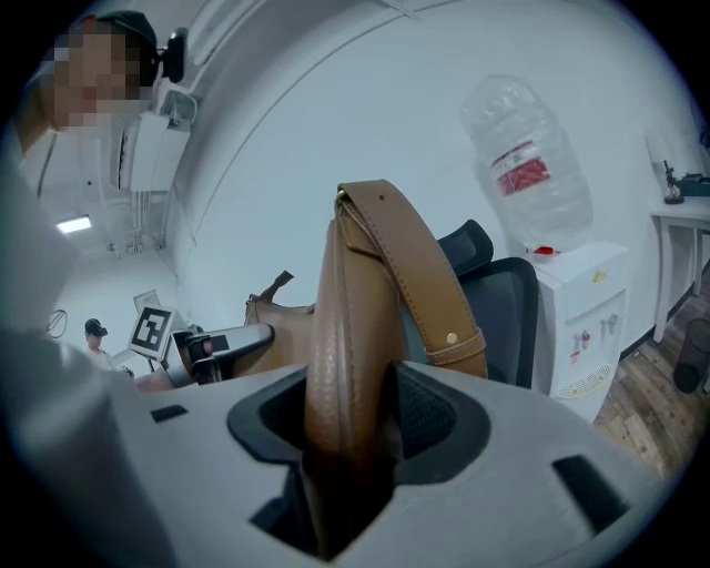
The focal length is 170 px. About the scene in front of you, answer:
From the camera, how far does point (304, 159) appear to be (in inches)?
27.70

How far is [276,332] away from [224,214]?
1.44 meters

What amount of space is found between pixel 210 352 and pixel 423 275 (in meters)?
0.23

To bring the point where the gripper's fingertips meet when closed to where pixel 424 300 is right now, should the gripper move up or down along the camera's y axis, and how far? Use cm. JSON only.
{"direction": "up", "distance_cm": 3.9}

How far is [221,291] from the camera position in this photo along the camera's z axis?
1394 mm

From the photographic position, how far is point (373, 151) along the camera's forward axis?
57.8 cm

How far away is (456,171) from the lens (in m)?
0.48

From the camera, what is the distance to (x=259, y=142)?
2.572 ft

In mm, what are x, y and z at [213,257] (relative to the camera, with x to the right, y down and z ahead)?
(-1388, -215, 1319)

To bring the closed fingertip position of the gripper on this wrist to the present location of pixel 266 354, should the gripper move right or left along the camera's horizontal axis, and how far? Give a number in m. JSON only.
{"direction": "left", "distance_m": 0.104}

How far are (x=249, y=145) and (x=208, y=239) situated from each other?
101.3cm

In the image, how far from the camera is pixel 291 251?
87.6cm

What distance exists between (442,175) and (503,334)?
0.55 meters

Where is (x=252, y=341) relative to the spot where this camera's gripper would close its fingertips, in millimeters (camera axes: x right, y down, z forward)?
(-115, 18, 63)

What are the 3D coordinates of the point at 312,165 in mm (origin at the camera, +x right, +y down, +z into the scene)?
(-216, -549, 698)

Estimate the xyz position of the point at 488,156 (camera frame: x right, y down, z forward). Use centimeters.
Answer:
(37.1, -34.9, 33.5)

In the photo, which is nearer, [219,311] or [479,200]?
[479,200]

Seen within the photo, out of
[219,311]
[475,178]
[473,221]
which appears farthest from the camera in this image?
[219,311]

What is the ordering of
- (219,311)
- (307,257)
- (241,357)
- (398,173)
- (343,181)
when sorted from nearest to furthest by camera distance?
(241,357)
(398,173)
(343,181)
(307,257)
(219,311)

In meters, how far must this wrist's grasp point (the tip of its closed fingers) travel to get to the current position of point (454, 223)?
0.61

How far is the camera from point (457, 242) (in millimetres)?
441

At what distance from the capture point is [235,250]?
1.11m

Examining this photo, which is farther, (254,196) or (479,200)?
(254,196)

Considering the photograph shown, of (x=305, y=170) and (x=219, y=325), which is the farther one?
(x=219, y=325)

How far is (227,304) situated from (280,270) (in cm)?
96.6

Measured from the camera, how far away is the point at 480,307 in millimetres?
430

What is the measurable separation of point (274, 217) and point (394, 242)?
0.96 meters
